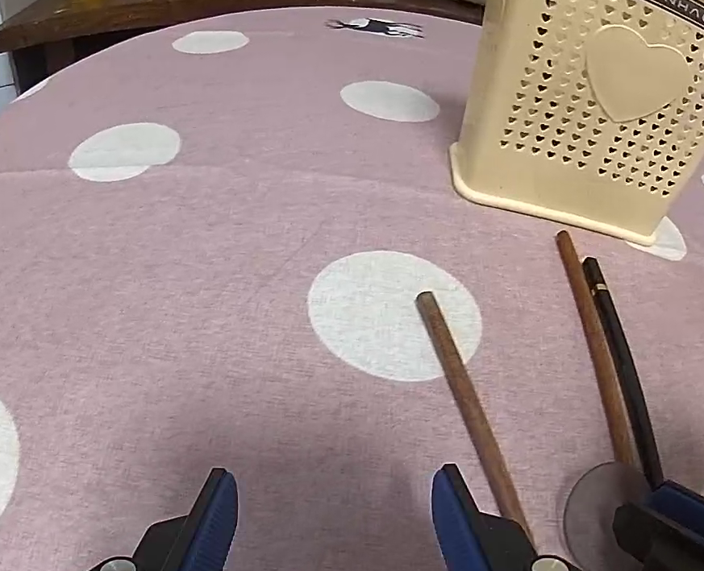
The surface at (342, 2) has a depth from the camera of 57.1 cm.
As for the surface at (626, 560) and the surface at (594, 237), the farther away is the surface at (594, 237).
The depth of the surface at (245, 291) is 19.7 cm.
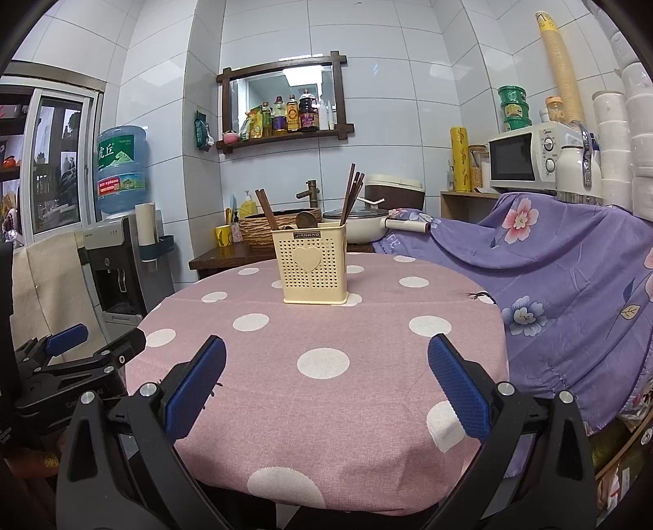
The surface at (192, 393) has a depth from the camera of 7.4 cm.
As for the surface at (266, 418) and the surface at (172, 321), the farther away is the surface at (172, 321).
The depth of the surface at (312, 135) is 121.8 cm.
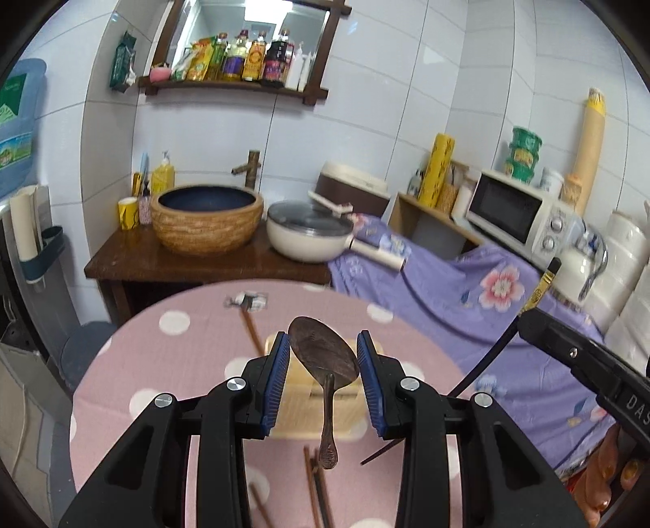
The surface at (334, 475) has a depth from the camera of 26.6 cm.
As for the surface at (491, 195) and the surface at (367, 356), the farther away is the surface at (491, 195).
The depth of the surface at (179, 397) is 31.3 cm.
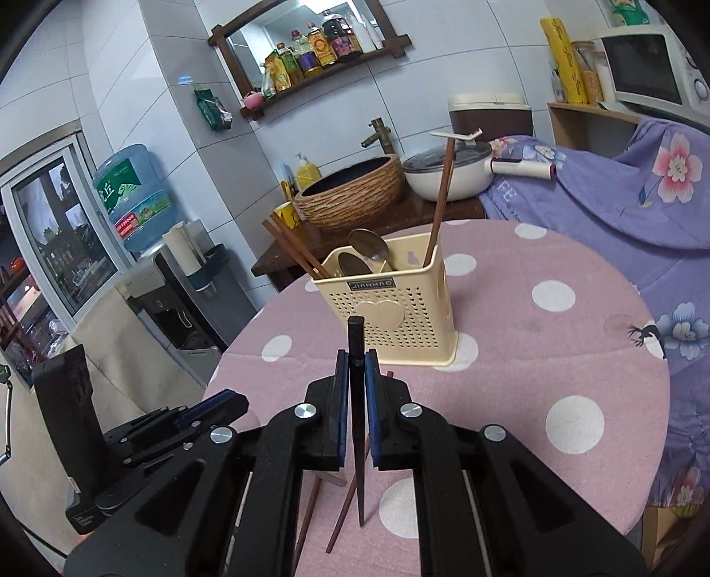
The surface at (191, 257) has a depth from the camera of 77.3 cm.
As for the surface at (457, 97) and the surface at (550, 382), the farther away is the surface at (457, 97).
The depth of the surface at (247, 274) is 104.3 cm.
